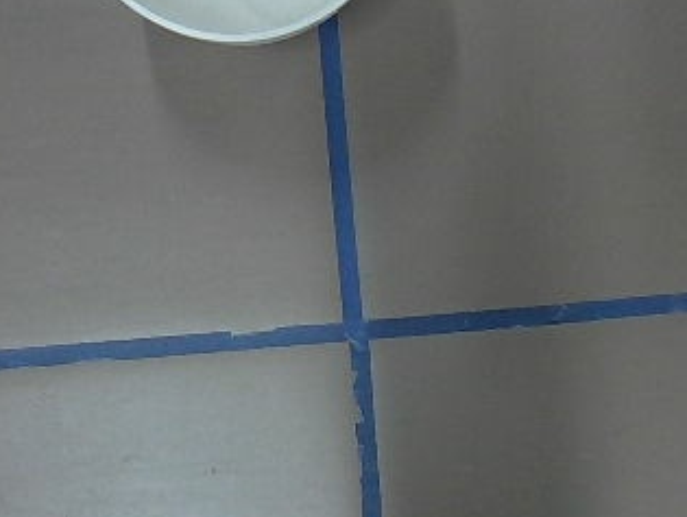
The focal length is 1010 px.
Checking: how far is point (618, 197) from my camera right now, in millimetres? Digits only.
513
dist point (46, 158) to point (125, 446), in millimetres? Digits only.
149
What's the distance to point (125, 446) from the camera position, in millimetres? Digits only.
506
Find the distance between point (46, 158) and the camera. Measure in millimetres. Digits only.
513
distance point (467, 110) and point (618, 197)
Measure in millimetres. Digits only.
88
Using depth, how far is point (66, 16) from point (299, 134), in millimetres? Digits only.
129
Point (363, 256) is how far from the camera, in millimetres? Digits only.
511
